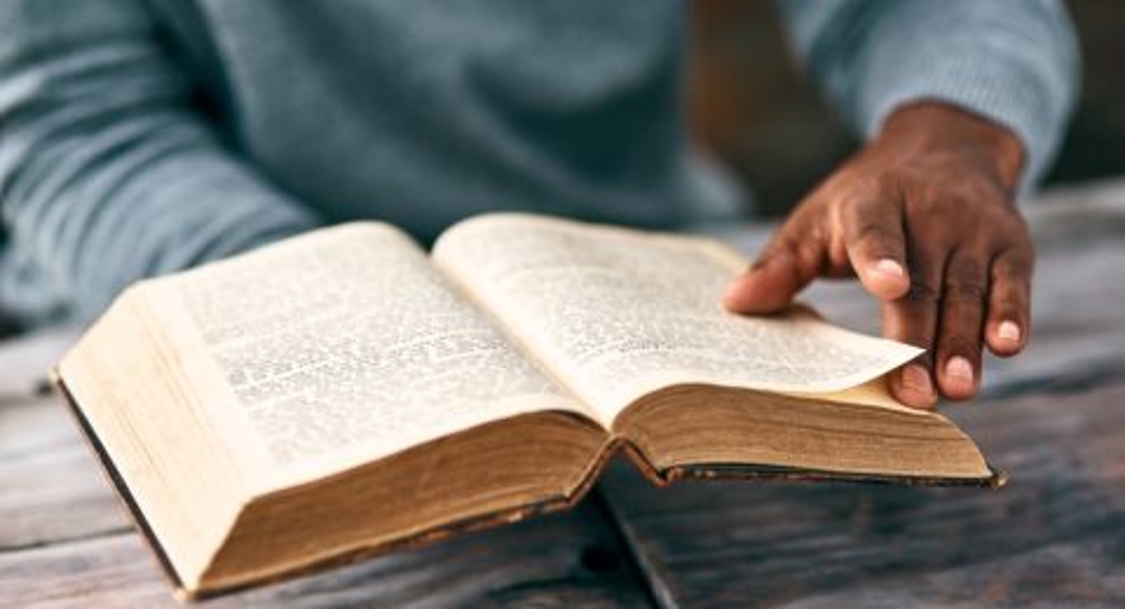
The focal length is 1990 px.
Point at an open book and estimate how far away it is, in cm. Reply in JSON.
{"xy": [465, 389], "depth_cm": 67.8}
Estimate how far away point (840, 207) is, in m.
0.800
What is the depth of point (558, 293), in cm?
75.9
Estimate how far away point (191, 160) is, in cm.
96.4
